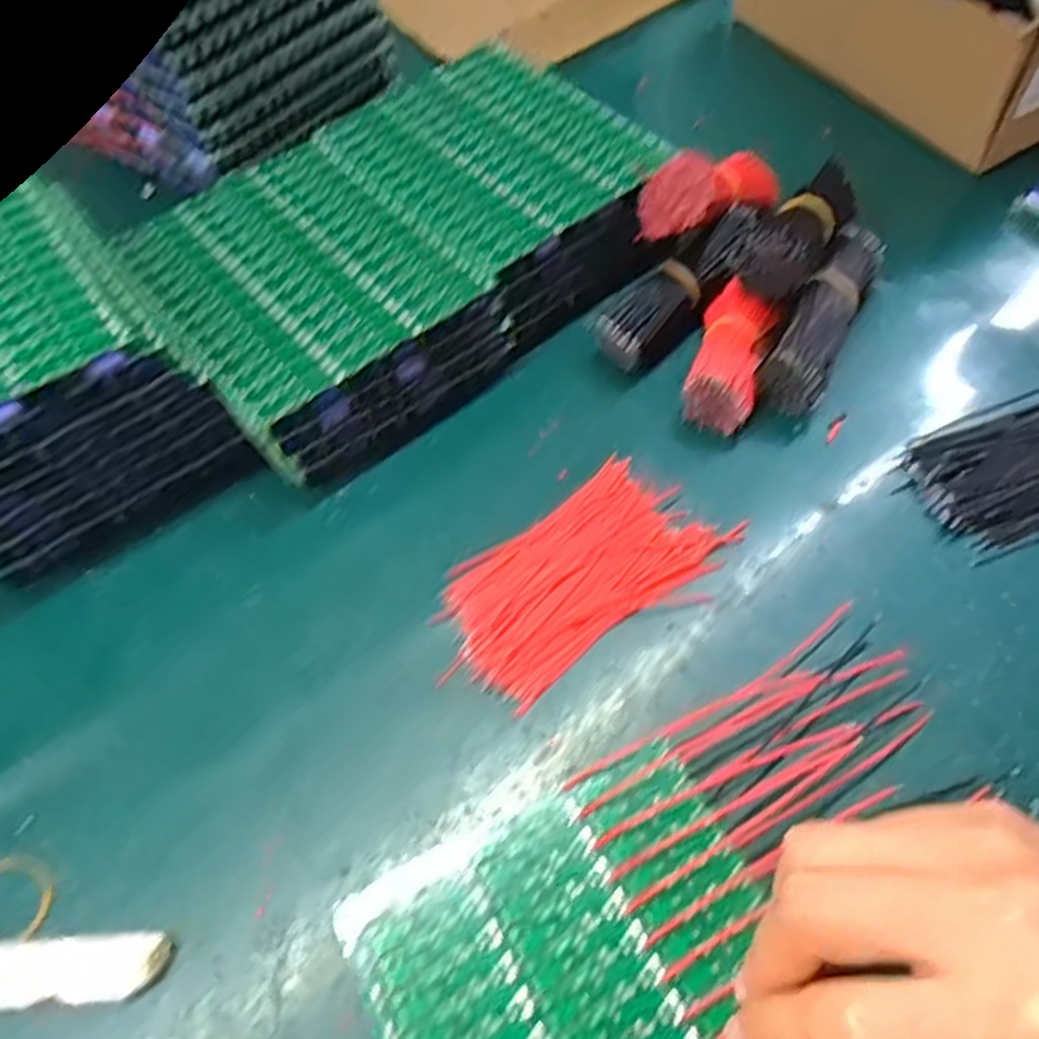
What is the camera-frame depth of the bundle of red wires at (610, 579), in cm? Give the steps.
Edge pixels: (447, 675), (745, 522)
Physical span across the line of sight ≈ 13.8 cm
Span in the image = √((745 - 447)² + (675 - 522)²) = 335 px
Focal length ≈ 840 px
Distance from the camera = focal length × physical span / span in the image = 840 × 13.8 / 335 = 34.6 cm
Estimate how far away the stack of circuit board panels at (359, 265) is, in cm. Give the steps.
Edge pixels: (202, 378), (643, 127)
Physical span across the line of sight ≈ 26.0 cm
Span in the image = √((643 - 202)² + (378 - 127)²) = 507 px
Distance from the camera = focal length × physical span / span in the image = 840 × 26.0 / 507 = 43.1 cm
